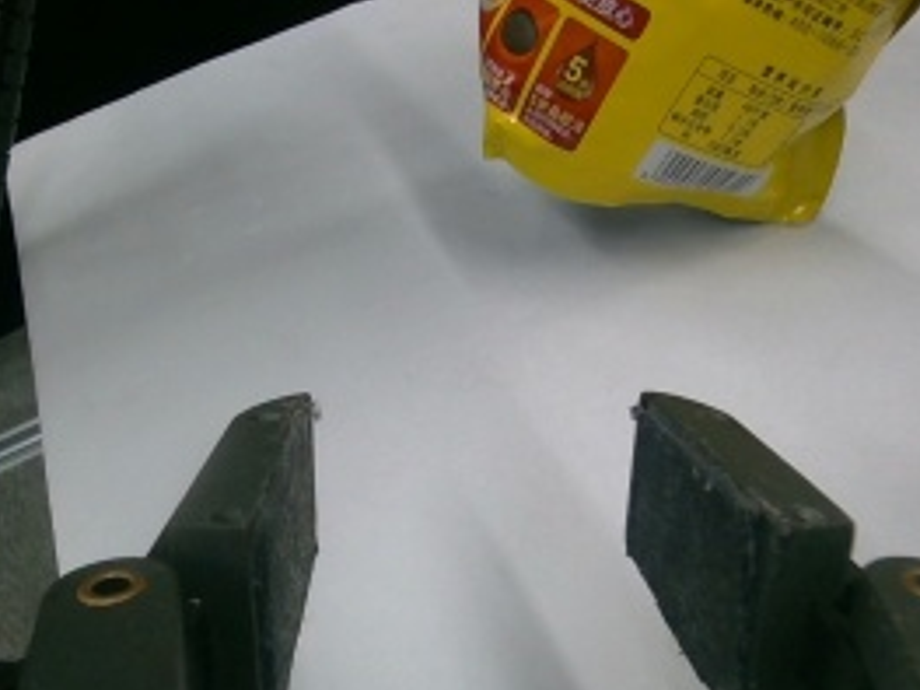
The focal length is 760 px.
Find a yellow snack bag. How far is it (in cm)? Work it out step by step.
Position in the image: (666, 96)
Opposite edges: (487, 110), (841, 110)
Span in pixels = 841 - 487 = 354 px
True span: about 8.5 cm
Depth = focal length * true span / span in pixels = 760 * 8.5 / 354 = 18.2 cm
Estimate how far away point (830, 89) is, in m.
0.17
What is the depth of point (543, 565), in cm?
16.4
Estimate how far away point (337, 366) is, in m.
0.22
